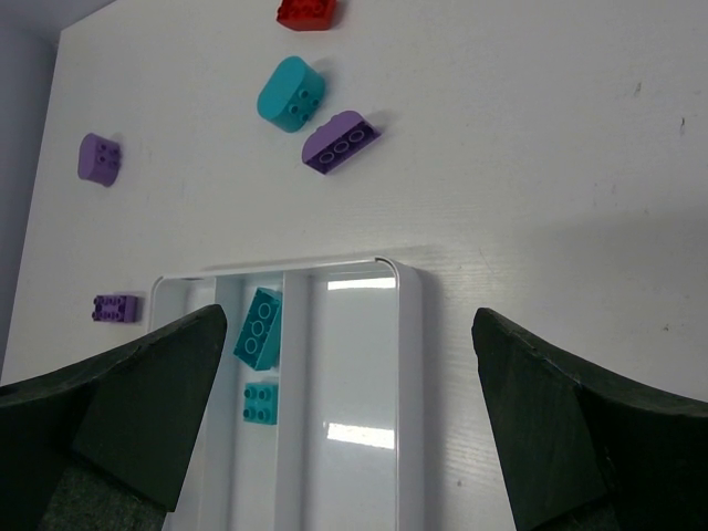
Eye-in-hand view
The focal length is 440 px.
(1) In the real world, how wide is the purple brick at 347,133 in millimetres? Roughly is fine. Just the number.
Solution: 35
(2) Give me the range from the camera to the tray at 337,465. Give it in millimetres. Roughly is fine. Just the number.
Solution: 337
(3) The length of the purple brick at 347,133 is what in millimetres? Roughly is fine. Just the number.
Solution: 61
